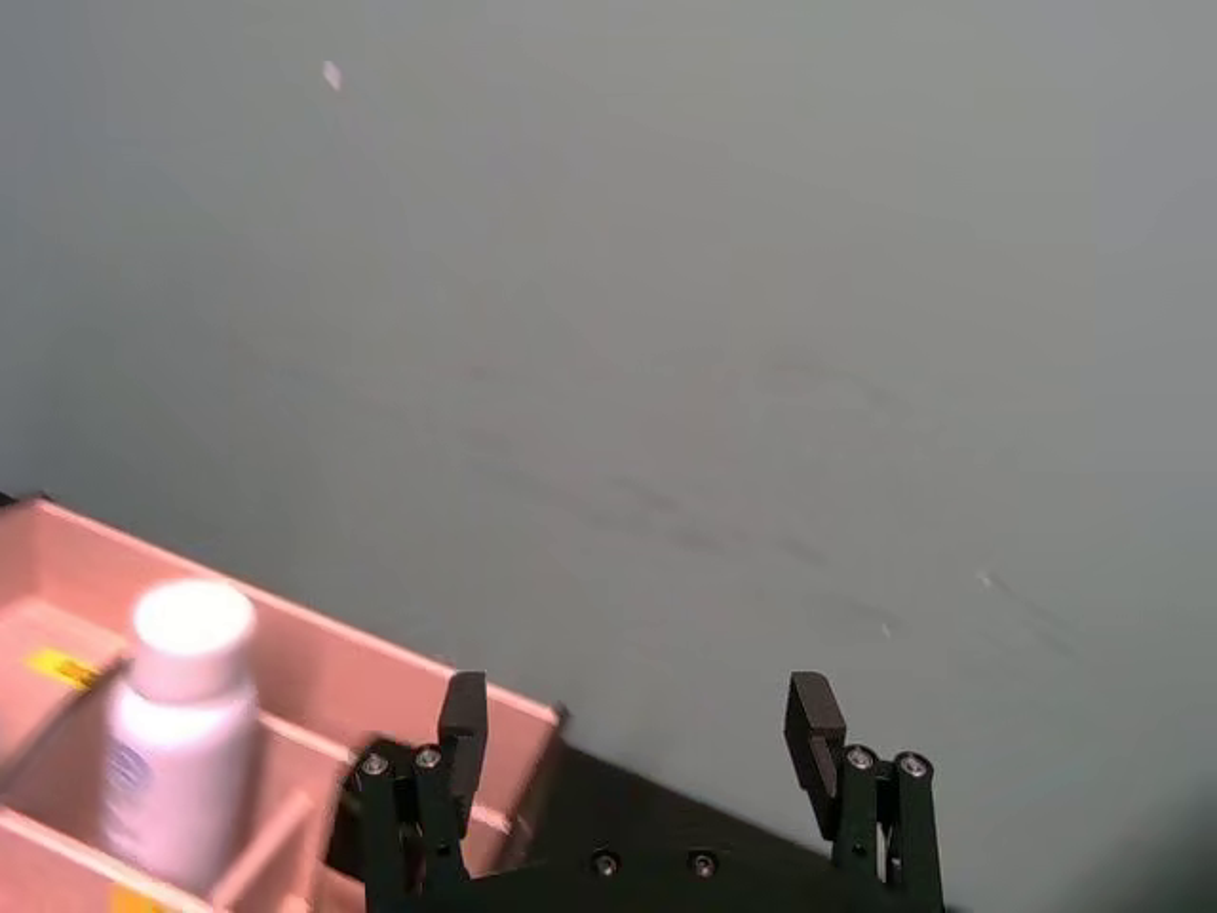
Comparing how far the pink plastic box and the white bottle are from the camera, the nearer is the white bottle.
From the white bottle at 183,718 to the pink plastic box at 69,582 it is 7.2 inches.
